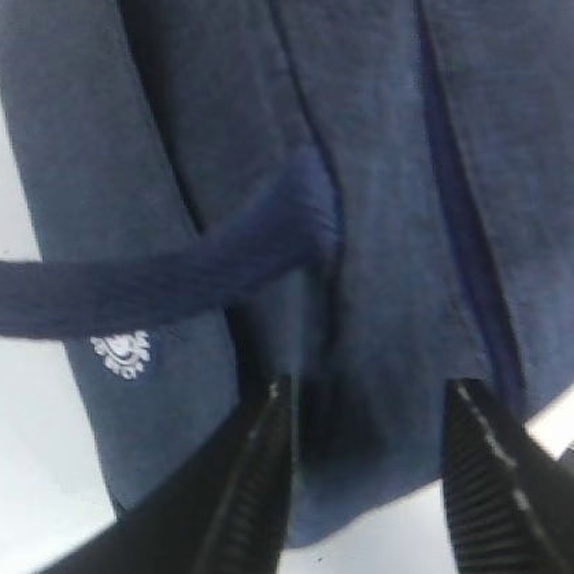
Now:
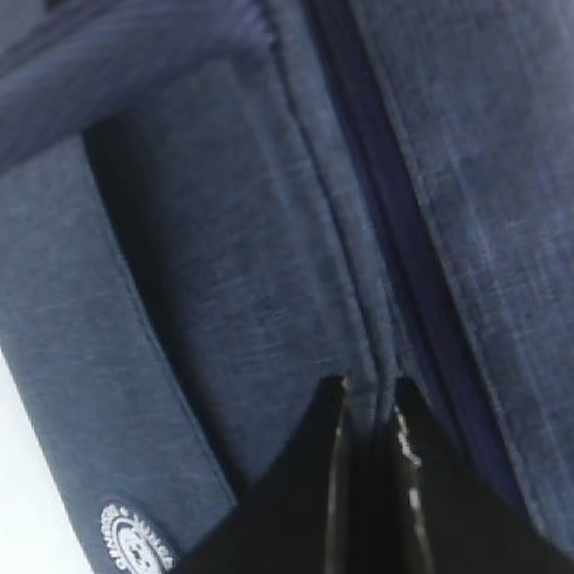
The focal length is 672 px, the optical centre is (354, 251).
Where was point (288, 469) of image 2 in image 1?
on the gripper
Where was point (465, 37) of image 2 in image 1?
out of view
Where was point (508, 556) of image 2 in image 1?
on the gripper
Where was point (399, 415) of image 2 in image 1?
on the gripper
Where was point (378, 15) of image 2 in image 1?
out of view
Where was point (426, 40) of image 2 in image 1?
out of view
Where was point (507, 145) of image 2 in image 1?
out of view
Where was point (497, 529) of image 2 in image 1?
on the gripper
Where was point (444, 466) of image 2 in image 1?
on the gripper
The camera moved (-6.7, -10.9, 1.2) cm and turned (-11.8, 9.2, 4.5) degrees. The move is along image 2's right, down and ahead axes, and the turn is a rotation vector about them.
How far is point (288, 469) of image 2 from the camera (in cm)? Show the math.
In image 1: it moves with the camera, so can't triangulate
Estimated depth ≈ 8.7 cm
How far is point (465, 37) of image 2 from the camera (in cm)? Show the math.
In image 1: out of view, so can't triangulate
Estimated depth ≈ 12.2 cm
